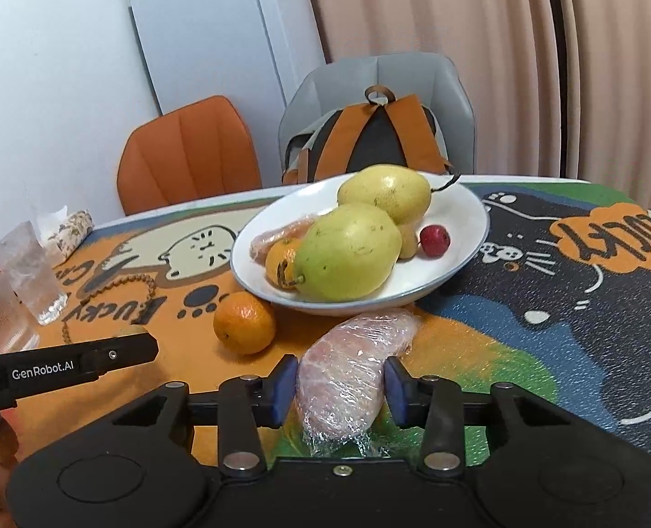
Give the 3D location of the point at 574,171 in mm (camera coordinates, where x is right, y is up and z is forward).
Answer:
(1085, 425, 1176)

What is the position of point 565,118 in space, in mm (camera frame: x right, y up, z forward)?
(1003, 639, 1093)

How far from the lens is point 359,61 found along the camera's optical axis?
757mm

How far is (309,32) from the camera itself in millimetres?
1090

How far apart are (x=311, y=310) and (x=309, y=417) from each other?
0.292 feet

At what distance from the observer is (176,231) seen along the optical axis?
45.2 centimetres

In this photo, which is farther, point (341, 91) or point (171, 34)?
point (171, 34)

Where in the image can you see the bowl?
[470, 234]

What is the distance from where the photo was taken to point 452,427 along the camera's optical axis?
0.219 ft

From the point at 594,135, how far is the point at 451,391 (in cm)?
158.0

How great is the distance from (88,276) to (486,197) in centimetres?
54.0

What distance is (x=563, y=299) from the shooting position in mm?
197

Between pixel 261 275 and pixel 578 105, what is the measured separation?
1.474 metres

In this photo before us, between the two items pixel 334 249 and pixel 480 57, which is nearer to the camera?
pixel 334 249

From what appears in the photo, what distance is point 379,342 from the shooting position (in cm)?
14.7

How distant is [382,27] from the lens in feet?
3.706

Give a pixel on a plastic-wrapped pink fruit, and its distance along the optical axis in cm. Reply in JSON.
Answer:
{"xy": [346, 372], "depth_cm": 13.2}

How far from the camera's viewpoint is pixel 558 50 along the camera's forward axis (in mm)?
940

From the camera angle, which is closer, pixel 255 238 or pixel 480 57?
pixel 255 238
